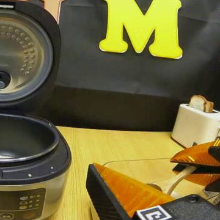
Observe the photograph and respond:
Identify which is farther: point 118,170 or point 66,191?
point 118,170

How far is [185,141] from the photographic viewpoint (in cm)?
66.3

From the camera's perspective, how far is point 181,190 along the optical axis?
0.39 metres

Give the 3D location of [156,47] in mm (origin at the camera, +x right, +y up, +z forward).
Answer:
(189, 254, 691)

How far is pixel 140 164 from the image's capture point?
510 millimetres

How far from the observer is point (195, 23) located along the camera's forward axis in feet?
2.16

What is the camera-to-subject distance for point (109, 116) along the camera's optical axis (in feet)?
2.49

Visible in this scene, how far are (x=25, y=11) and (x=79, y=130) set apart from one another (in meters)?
0.55

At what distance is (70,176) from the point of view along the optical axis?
41.4 centimetres

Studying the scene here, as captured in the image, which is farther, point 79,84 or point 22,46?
point 79,84

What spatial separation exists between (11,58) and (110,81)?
45.7cm

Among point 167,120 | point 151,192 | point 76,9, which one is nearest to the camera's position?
point 151,192

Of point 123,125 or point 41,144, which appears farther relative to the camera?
point 123,125

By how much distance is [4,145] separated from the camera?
0.33 meters

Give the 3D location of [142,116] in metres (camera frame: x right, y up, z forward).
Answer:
(0.131, -0.033, 0.774)

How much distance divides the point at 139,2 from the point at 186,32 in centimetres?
22.6

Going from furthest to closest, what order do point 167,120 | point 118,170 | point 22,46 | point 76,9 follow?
point 167,120
point 76,9
point 118,170
point 22,46

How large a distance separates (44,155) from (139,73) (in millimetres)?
574

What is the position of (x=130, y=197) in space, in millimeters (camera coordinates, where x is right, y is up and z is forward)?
(17, -60, 109)

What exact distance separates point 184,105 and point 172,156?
0.727 feet

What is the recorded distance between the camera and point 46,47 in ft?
1.00

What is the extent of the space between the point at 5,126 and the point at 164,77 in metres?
0.60

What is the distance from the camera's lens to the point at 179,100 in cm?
75.4
